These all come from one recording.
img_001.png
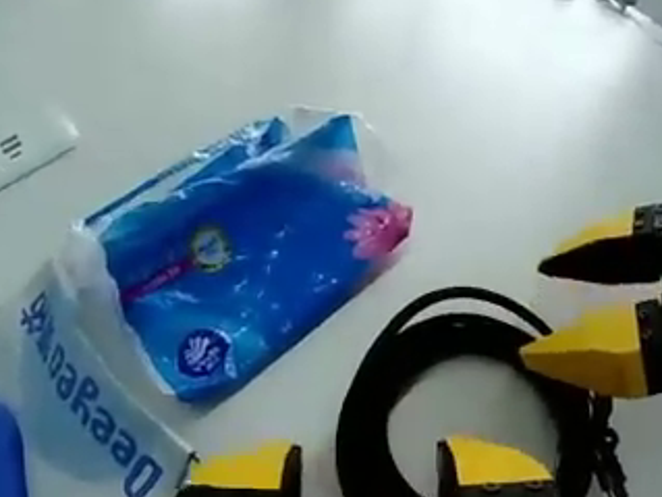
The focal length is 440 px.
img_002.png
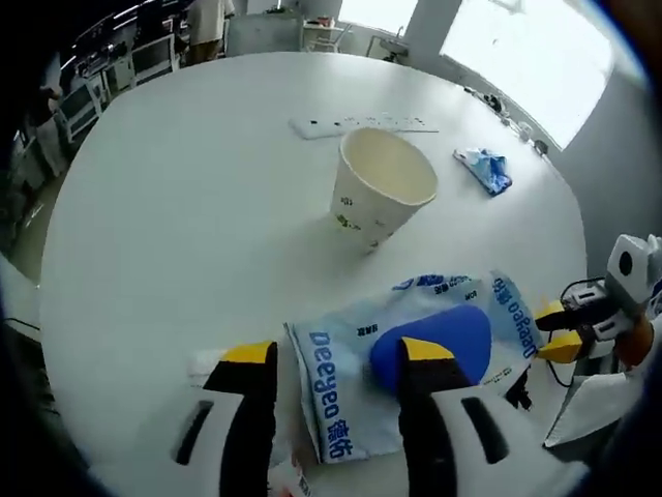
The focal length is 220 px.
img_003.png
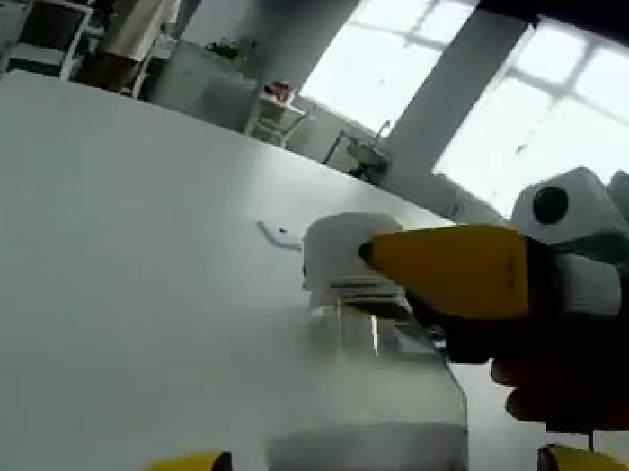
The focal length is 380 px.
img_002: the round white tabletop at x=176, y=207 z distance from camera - 0.164 m
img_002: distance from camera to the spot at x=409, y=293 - 0.166 m
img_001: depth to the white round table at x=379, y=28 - 0.374 m
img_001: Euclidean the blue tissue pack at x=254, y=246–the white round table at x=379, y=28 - 0.294 m
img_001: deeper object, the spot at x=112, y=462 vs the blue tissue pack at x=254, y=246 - the blue tissue pack at x=254, y=246
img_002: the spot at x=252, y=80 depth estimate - 0.335 m
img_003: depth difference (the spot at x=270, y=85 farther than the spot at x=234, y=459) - 3.511 m
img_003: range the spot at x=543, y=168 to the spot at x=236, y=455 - 2.840 m
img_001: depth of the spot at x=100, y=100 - 0.248 m
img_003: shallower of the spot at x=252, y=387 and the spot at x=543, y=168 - the spot at x=252, y=387
